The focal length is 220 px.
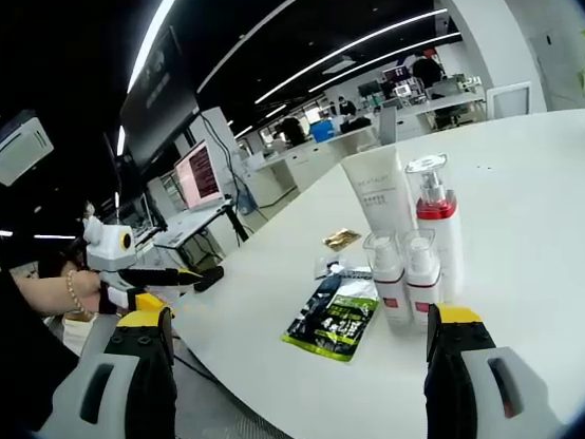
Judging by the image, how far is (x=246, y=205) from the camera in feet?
13.547

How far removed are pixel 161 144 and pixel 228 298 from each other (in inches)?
24.93

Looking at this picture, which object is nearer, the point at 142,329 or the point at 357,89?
the point at 142,329

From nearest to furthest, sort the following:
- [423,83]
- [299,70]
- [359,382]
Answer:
1. [359,382]
2. [423,83]
3. [299,70]

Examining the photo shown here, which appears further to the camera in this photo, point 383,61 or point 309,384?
point 383,61

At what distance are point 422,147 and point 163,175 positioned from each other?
521.6 centimetres

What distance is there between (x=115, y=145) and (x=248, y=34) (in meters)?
2.936

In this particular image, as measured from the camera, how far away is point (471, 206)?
0.317m

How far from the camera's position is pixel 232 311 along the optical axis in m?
0.403

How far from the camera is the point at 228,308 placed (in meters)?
0.420

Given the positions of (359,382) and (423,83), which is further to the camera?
(423,83)

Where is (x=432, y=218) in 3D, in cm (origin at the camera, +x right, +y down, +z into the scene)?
(12.4, 0.1, 17.1)

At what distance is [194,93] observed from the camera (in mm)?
535

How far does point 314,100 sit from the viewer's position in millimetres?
5094

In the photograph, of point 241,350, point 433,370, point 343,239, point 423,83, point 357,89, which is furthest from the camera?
point 357,89

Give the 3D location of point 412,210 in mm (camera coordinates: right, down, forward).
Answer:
(119, -8, 199)

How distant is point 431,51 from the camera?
11.932 feet

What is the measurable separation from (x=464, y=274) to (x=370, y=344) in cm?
15.0

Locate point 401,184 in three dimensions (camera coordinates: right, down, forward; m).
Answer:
(0.102, -0.033, 0.190)

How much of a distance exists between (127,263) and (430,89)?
399.6 cm

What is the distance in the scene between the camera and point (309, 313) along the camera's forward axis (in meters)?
0.307

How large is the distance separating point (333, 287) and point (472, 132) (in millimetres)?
852

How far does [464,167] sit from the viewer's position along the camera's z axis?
17.71 inches
